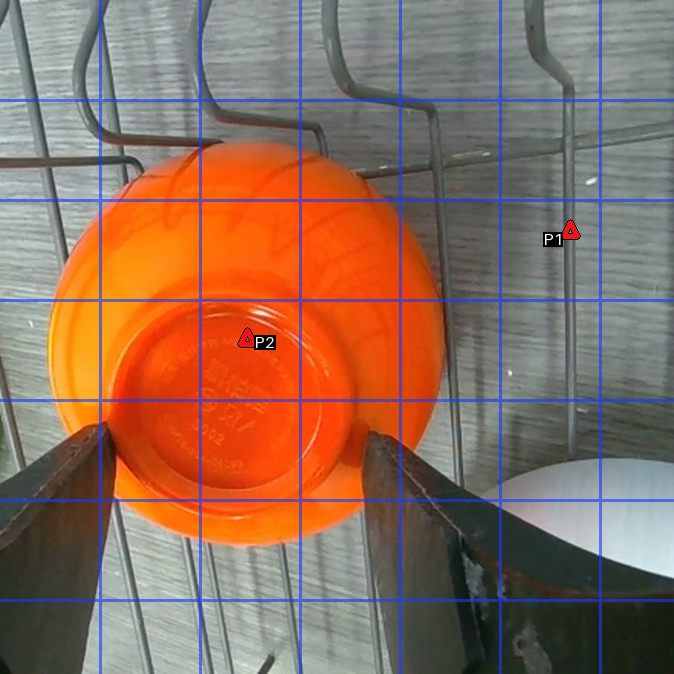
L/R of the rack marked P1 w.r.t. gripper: right
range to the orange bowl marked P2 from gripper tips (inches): 1.1
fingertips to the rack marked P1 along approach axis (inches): 2.4
